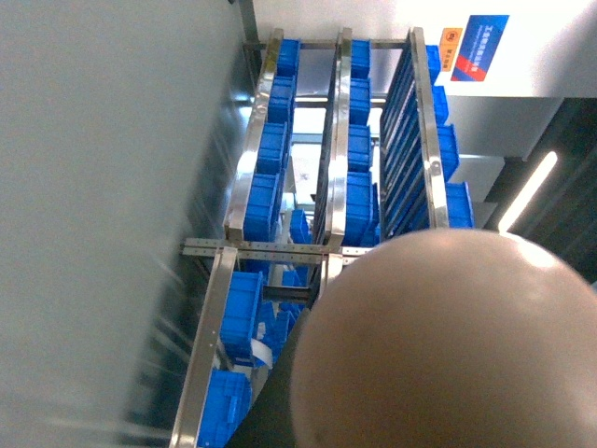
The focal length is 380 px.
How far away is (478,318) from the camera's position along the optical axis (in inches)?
2.74

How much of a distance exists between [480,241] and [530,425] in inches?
1.42

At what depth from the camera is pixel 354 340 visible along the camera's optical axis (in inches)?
2.97

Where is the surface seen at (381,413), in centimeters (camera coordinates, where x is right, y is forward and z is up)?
(1.3, 6.7, -3.3)

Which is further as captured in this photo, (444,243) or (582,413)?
(444,243)

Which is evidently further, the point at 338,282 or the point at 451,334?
the point at 338,282

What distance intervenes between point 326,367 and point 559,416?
0.041 m

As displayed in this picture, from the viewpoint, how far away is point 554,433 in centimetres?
6.0

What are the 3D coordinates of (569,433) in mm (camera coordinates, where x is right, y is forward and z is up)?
(42, 60, -33)

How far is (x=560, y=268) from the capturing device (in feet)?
0.252

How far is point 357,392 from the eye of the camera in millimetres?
71

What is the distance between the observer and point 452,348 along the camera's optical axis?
2.67 inches

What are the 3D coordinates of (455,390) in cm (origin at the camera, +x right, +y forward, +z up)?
(2.6, 6.5, -2.8)

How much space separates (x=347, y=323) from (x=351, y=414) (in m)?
0.018

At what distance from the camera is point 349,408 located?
72 millimetres

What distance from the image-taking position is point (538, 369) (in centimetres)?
6.4

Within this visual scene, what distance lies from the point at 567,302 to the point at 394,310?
0.107 ft

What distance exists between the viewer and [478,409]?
2.49 inches

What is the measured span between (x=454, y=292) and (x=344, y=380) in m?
0.028

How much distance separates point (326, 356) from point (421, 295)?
0.077 ft
